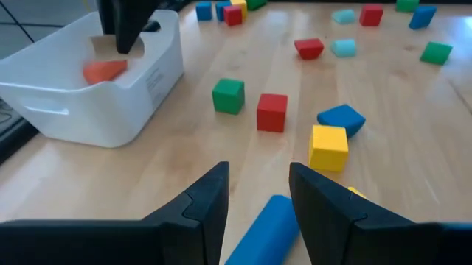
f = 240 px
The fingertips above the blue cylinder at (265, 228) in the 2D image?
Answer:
Yes.
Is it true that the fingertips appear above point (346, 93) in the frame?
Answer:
No.
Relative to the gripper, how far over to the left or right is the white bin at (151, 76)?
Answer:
Lining my fingers up with the white bin at (151, 76) takes a sideways move of 11.1 centimeters left.
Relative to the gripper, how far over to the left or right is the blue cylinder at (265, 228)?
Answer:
Lining my fingers up with the blue cylinder at (265, 228) takes a sideways move of 0.9 centimeters right.
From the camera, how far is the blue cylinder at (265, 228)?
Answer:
The z-distance from the camera to the blue cylinder at (265, 228) is 15.9 centimeters.
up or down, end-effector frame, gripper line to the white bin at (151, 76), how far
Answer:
In the gripper's frame, the white bin at (151, 76) sits relative to its pointing line, up or down, at 2.4 centimeters up.
